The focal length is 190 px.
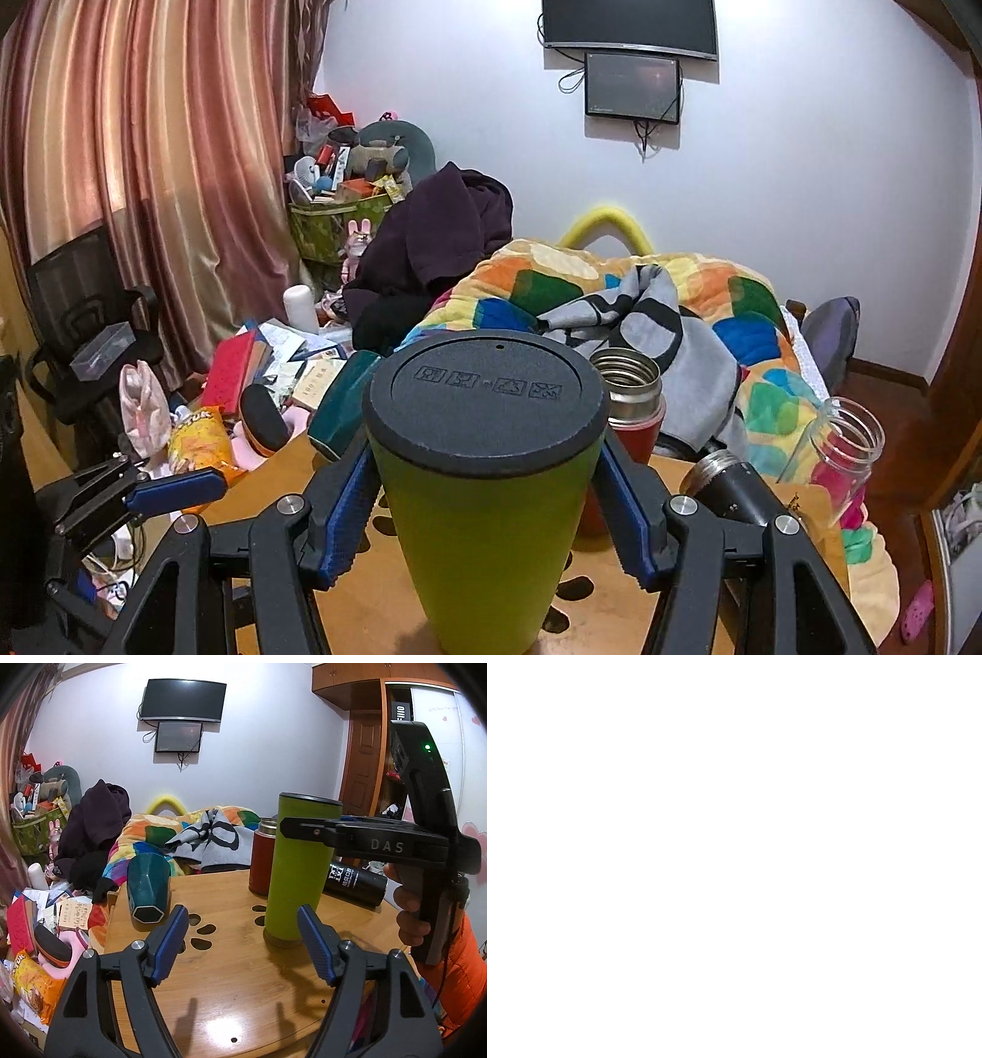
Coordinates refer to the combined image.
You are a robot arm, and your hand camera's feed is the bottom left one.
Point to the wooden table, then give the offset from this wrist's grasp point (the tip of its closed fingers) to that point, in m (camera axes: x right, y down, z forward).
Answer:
[237, 997], offset (-0.006, 0.104, 0.020)

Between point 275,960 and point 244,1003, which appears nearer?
point 244,1003

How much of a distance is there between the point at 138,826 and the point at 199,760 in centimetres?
112.7

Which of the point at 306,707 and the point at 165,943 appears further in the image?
the point at 306,707

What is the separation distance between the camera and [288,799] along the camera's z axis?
158 millimetres

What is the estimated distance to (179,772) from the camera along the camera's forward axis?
60.01 inches

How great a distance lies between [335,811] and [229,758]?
1776mm

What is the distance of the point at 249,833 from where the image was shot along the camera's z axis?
0.679 meters

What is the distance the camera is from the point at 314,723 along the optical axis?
5.680 feet

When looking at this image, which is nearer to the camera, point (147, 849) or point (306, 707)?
point (147, 849)

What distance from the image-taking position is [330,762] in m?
2.086

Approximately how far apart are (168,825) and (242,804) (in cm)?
121.1

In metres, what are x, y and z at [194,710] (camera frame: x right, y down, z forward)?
(-0.440, -1.325, 1.229)

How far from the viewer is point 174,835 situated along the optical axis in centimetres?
81.8

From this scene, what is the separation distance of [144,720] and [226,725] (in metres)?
0.766

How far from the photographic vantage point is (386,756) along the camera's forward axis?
41.21 inches

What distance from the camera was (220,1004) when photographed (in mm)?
142

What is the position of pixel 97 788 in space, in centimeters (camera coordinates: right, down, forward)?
(-72.8, -35.5, 66.6)
